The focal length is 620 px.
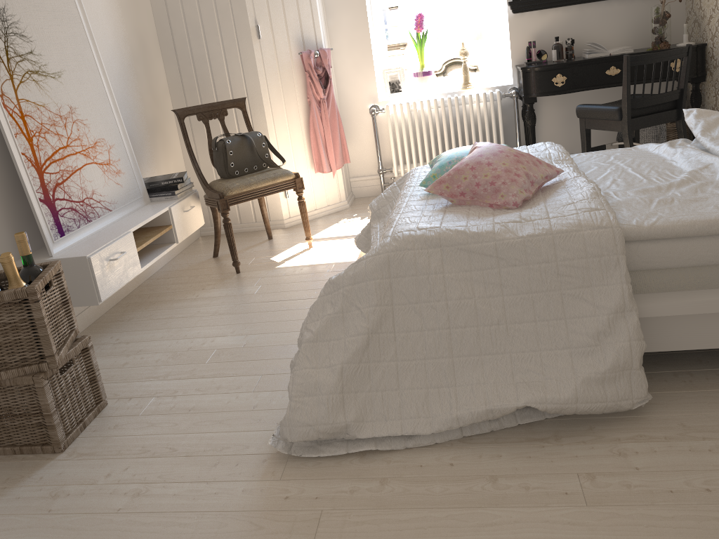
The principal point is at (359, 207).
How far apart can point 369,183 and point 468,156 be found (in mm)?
2425

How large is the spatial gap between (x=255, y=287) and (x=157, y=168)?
1140 millimetres

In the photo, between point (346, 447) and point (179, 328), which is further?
point (179, 328)

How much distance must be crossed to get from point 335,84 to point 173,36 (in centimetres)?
115

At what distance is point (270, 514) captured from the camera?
5.04ft

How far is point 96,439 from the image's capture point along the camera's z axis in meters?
1.97

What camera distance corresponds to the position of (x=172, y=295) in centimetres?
317

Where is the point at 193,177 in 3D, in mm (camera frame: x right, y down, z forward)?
(-1108, -200, 4134)

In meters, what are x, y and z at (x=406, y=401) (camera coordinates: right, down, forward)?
(0.13, 0.55, 1.75)

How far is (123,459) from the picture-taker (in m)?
1.85

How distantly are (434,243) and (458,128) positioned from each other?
2.54m

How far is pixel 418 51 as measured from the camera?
14.6 ft

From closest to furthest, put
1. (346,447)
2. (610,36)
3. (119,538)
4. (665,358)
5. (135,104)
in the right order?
1. (119,538)
2. (346,447)
3. (665,358)
4. (135,104)
5. (610,36)

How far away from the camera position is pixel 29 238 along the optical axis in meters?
2.59

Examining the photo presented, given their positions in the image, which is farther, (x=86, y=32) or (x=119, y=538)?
(x=86, y=32)

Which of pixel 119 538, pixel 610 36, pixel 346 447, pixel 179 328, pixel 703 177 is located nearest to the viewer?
pixel 119 538

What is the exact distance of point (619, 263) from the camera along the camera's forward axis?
1714 millimetres

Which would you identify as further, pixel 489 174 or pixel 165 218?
pixel 165 218

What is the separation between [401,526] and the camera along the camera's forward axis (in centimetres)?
144

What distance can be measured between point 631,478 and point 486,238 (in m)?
0.71

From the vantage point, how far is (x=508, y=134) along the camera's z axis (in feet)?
14.5

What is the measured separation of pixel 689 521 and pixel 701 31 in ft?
11.0

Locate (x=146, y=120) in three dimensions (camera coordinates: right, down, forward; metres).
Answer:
(-1.26, -0.51, 3.67)
